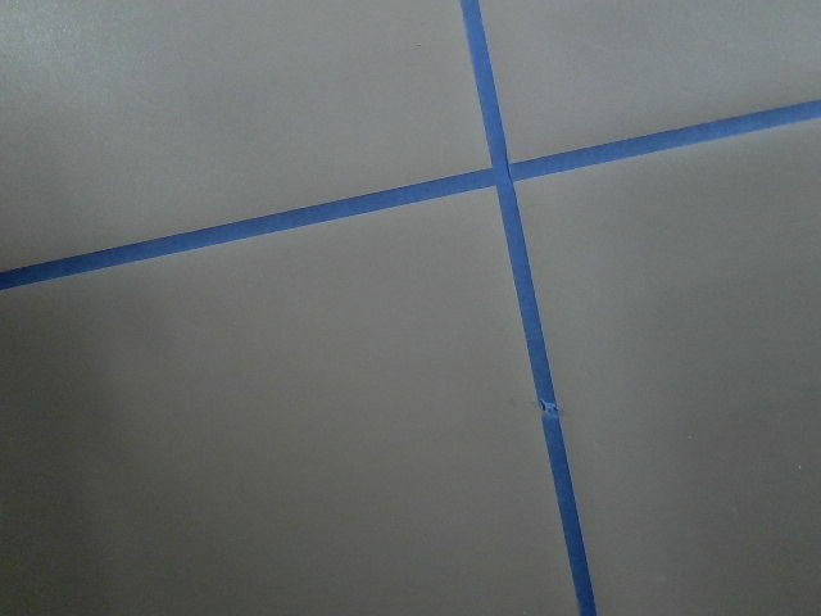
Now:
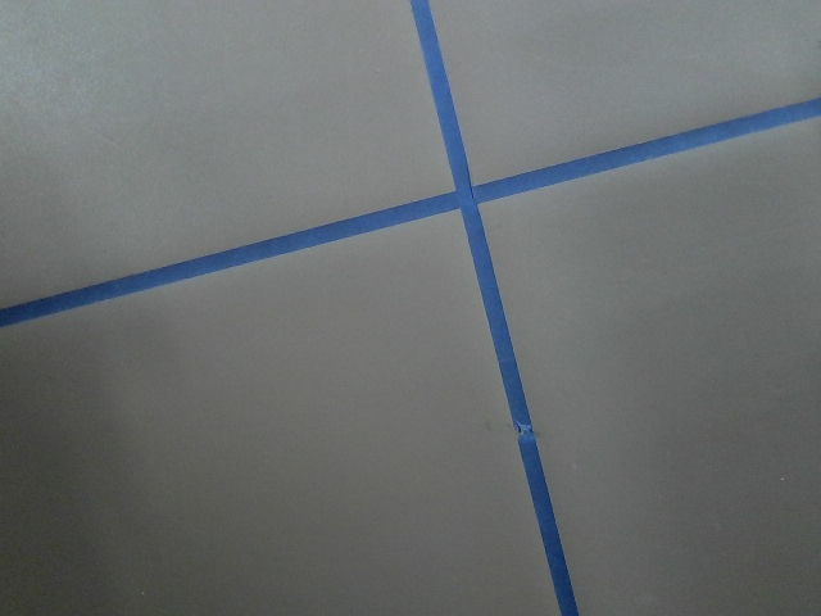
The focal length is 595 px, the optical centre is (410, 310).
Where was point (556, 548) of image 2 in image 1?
[574, 527]
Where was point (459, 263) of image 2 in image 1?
[492, 240]
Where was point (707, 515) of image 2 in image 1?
[724, 500]
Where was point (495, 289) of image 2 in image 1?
[527, 267]
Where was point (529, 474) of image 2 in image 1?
[551, 452]
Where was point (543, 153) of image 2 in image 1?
[580, 134]
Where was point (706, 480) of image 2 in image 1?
[725, 466]
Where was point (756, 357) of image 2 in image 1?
[780, 346]
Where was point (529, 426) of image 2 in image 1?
[553, 404]
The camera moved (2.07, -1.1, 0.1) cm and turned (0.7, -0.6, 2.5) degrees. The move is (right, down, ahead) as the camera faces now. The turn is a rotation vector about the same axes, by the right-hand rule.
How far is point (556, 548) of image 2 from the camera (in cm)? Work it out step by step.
Match in image 1: (574, 527)
Lens distortion: small
With the camera's turn undone = (574, 527) rotated by (-0.7, 0.6, -2.5) degrees = (591, 528)
Disparity in x = 591 - 556 = 35 px
Pixels from centre = 591 - 410 = 181 px
Depth = (focal length * move right - pixels from centre * move ahead) / disparity = (595 * 2.07 - 181 * 0.1) / 35 = (1231.65 - 18.1) / 35 = 1213.55 / 35 = 34.7 cm
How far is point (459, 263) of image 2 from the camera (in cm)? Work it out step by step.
Match in image 1: (492, 240)
Lens distortion: small
With the camera's turn undone = (492, 240) rotated by (-0.7, 0.6, -2.5) degrees = (495, 244)
Disparity in x = 495 - 459 = 36 px
Pixels from centre = 495 - 410 = 85 px
Depth = (focal length * move right - pixels from centre * move ahead) / disparity = (595 * 2.07 - 85 * 0.1) / 36 = (1231.65 - 8.5) / 36 = 1223.15 / 36 = 34.0 cm
